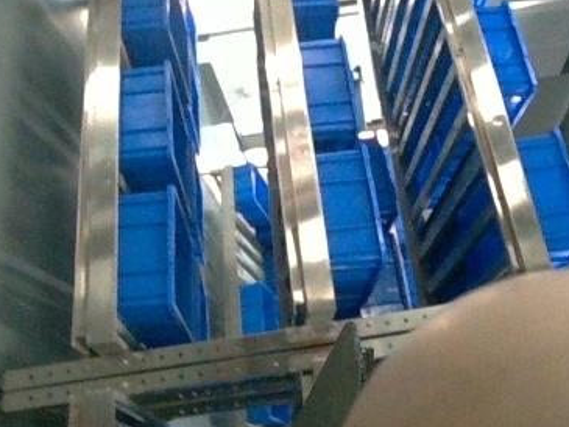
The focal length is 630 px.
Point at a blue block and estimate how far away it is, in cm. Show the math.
Location: (334, 106)
Edges: (308, 98), (357, 91)
Size in pixels = √((357 − 308)² + (98 − 91)²) = 49 px
Real size ≈ 14.8 cm
Distance from the camera = focal length × real size ÷ size in pixels = 630 × 14.8 ÷ 49 = 190.3 cm
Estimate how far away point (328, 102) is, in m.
1.835
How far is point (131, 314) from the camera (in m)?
1.638
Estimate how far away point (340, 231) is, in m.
1.670
